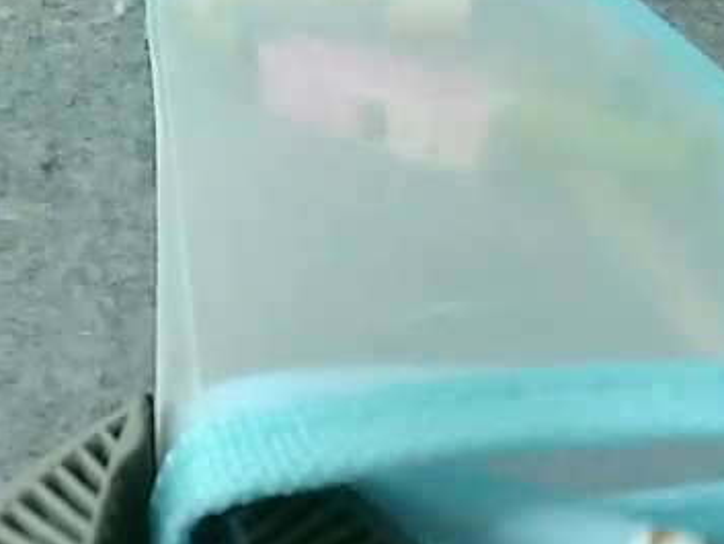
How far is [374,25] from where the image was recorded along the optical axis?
0.258 m

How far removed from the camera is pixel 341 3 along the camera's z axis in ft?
0.865

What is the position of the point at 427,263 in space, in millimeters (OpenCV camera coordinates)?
(14, -2, 201)

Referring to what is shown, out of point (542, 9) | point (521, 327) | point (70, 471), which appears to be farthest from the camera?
point (542, 9)

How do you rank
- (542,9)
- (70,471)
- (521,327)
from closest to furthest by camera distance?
(70,471) → (521,327) → (542,9)

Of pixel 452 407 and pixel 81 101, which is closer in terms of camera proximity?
pixel 452 407

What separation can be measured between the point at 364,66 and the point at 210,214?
6.7 cm

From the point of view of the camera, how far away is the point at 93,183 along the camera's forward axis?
23.1 cm

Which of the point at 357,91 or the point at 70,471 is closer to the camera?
the point at 70,471

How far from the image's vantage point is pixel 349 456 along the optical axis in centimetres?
10.5

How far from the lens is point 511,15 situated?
266 millimetres

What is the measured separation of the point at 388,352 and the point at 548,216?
0.052 meters

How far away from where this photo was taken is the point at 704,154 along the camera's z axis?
225 mm

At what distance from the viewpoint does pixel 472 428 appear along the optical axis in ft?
0.364

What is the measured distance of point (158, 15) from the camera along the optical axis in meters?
0.266

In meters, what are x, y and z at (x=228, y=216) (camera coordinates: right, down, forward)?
(-0.030, -0.012, 0.204)

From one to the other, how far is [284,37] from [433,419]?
0.165 m

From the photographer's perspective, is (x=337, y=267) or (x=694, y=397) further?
(x=337, y=267)

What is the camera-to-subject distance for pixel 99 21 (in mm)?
267

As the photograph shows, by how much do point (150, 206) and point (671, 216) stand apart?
12.1cm

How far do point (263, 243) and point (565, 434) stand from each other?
100 mm

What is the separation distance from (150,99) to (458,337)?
11.4 centimetres

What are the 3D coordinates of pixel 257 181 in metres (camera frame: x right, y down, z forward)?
(-0.024, -0.021, 0.213)
